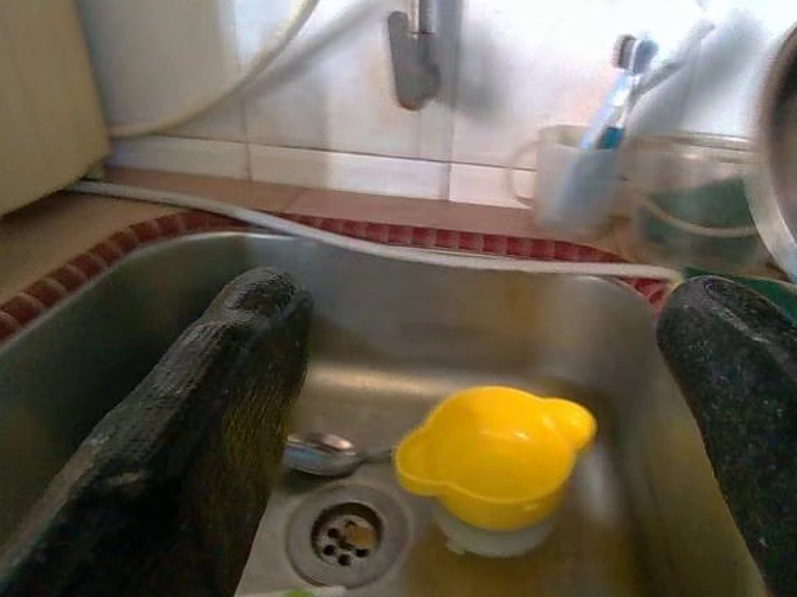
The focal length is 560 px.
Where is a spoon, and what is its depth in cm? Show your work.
Pixel: (320, 454)
Edge pixels: (337, 436), (337, 476)
Span in pixels = 476 - 436 = 40 px
Physical span ≈ 3.2 cm
Depth = focal length * physical span / span in pixels = 560 * 3.2 / 40 = 44.8 cm
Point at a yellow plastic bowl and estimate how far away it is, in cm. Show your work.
Pixel: (495, 450)
Edge pixels: (429, 416), (564, 485)
Span in pixels = sqrt((564 - 429)^2 + (485 - 416)^2) = 152 px
Physical span ≈ 10.4 cm
Depth = focal length * physical span / span in pixels = 560 * 10.4 / 152 = 38.3 cm
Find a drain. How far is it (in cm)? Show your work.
Pixel: (348, 530)
Edge pixels: (287, 535), (406, 535)
Span in pixels = 406 - 287 = 119 px
Physical span ≈ 8.3 cm
Depth = focal length * physical span / span in pixels = 560 * 8.3 / 119 = 39.1 cm
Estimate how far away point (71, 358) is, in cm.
36.1
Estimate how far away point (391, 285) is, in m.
0.461
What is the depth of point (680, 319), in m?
0.096
